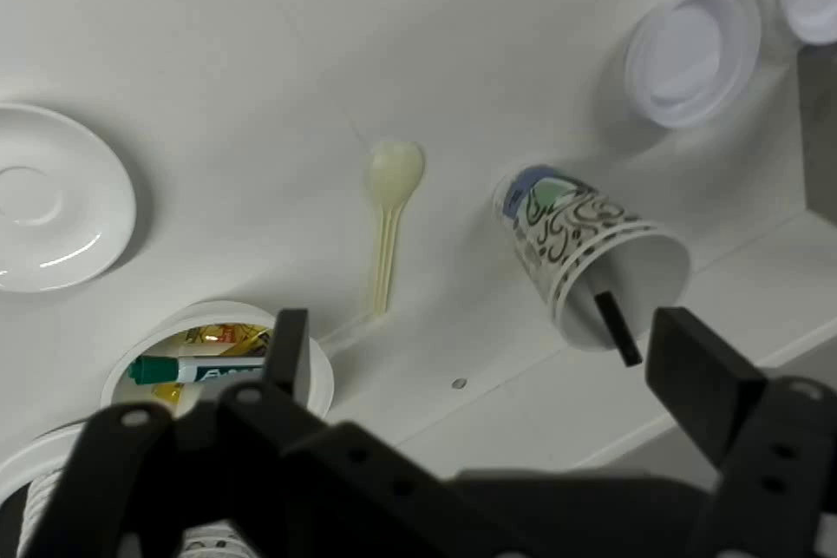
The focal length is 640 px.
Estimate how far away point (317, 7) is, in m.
0.352
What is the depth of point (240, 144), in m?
0.387
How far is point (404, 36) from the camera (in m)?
0.375
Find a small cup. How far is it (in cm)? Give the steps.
Pixel: (591, 251)
Edge pixels: (532, 278), (643, 219)
Span in pixels = √((643 - 532)² + (278 - 219)²) = 126 px
Actual span ≈ 7.3 cm
Distance = focal length × actual span / span in pixels = 640 × 7.3 / 126 = 37.1 cm
